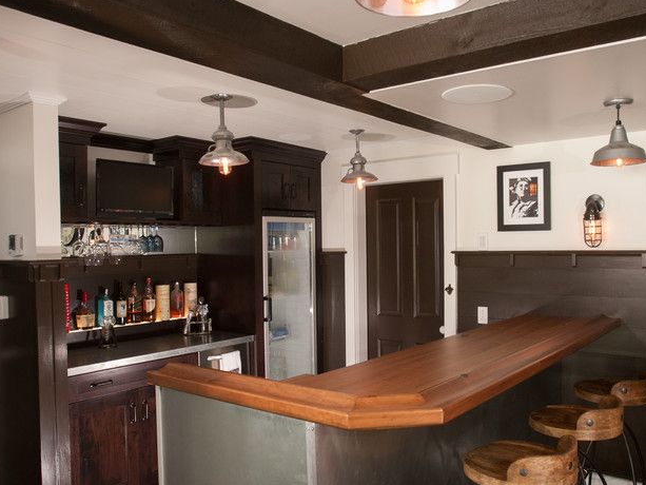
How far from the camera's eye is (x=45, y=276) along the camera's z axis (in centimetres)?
310

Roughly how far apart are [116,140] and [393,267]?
88.0 inches

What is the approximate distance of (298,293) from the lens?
4.90 metres

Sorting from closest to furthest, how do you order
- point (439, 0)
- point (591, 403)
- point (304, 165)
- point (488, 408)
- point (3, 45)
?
1. point (439, 0)
2. point (3, 45)
3. point (488, 408)
4. point (591, 403)
5. point (304, 165)

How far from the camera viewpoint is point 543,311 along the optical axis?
3729mm

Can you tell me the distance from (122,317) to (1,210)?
44.6 inches

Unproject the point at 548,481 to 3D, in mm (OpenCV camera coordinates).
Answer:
(768, 812, 1911)

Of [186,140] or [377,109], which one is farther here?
[186,140]

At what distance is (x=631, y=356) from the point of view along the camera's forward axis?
340 cm

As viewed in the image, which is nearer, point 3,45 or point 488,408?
point 3,45

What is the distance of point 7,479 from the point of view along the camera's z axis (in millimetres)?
3437

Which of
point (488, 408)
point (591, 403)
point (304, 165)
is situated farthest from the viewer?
point (304, 165)

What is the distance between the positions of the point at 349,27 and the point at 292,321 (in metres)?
3.16

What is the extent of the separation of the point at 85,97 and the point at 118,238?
139 cm

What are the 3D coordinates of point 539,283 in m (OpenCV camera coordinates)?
(1.45, 0.27, 3.77)

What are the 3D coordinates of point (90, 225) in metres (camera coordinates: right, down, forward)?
(-1.57, -0.12, 4.15)

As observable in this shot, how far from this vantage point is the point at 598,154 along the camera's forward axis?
2719 mm

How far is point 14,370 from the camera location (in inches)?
132

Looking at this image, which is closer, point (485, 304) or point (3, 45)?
point (3, 45)

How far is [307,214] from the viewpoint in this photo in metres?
4.85

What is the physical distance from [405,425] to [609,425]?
3.95 feet

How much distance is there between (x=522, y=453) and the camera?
218 cm

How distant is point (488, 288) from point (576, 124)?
4.24ft
